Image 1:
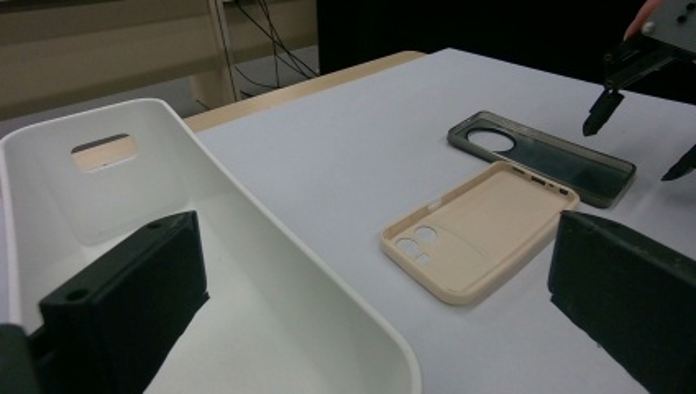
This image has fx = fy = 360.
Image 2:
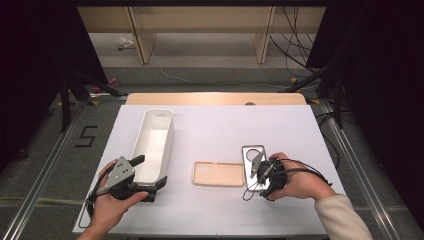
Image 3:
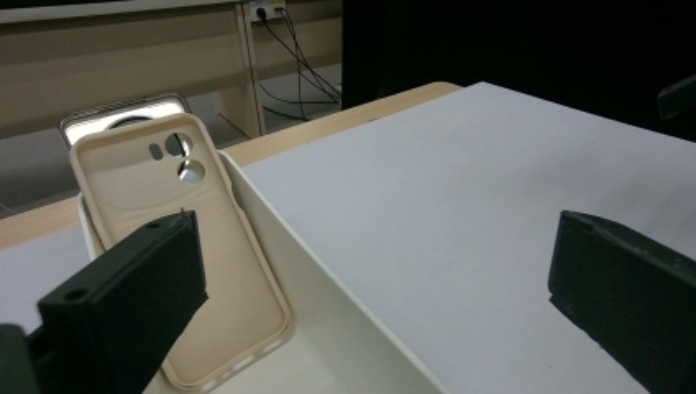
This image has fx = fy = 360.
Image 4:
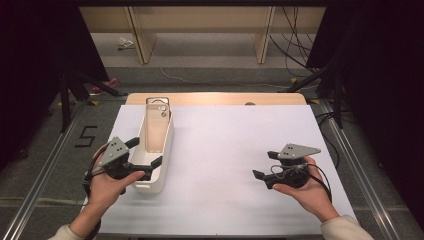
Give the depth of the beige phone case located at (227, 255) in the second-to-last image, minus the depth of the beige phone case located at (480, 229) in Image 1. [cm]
-4.2 centimetres.
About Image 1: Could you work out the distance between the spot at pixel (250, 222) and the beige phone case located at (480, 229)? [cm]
18.6 centimetres.
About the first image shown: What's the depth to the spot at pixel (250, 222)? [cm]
18.8 centimetres.
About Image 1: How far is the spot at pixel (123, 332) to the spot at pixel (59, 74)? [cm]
166.4 centimetres.
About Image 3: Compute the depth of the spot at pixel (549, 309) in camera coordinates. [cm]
26.5 centimetres.
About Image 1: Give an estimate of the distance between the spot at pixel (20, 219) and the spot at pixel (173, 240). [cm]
14.7 centimetres.
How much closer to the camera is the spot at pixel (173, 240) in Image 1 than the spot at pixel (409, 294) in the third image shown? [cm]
19.7 centimetres.
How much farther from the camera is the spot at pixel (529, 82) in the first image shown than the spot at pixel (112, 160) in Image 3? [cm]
30.1 centimetres.
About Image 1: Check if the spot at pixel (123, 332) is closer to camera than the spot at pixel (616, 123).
Yes.
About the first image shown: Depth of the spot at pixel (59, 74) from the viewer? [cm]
129.5 centimetres.
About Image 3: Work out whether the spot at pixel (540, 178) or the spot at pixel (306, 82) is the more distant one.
The spot at pixel (306, 82).
